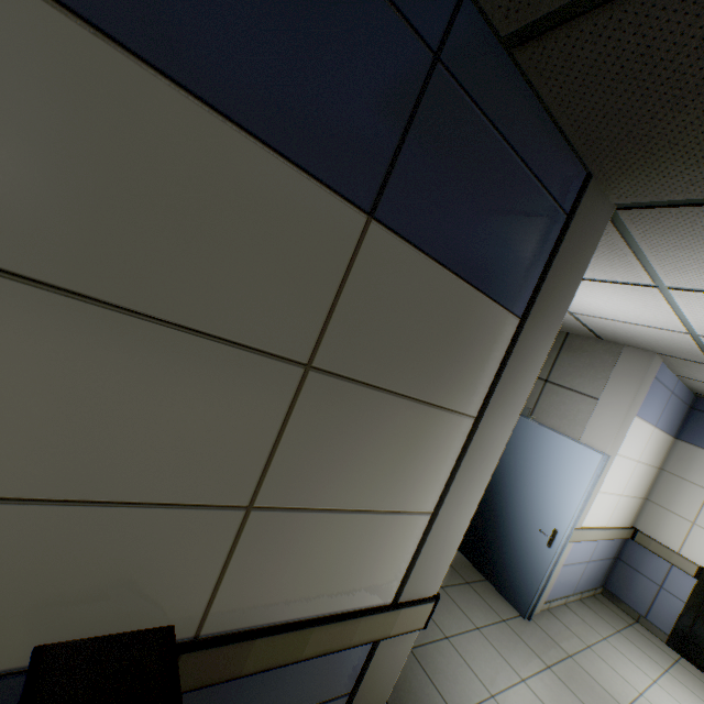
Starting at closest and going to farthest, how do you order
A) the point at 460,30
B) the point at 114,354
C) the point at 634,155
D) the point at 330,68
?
the point at 114,354, the point at 330,68, the point at 460,30, the point at 634,155

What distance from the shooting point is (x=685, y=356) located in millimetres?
3529

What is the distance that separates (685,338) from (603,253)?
1.63m

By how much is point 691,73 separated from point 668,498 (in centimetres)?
621

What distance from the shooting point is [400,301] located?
1230 mm

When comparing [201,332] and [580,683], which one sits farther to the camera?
[580,683]

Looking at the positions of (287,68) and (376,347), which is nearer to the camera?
(287,68)

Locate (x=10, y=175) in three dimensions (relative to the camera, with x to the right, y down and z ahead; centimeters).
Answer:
(-65, -33, 67)

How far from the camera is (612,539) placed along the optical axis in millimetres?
4836

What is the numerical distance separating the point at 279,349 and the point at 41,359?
0.54 meters

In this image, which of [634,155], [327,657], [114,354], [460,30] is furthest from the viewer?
[327,657]

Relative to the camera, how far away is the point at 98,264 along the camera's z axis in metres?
0.77

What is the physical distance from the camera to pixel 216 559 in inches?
44.7

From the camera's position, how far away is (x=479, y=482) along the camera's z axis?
5.79 feet

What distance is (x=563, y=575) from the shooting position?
4375mm

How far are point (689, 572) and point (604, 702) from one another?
8.69ft

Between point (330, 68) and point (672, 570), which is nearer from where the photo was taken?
point (330, 68)

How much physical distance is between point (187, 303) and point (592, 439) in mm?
4608

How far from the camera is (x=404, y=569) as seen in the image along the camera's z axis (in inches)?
66.6

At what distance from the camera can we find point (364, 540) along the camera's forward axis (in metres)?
1.48

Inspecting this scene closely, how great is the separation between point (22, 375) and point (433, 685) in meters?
3.42

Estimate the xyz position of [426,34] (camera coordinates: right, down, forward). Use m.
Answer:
(0.21, -0.91, 1.01)

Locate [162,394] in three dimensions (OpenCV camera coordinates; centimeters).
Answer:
(-49, 11, 91)
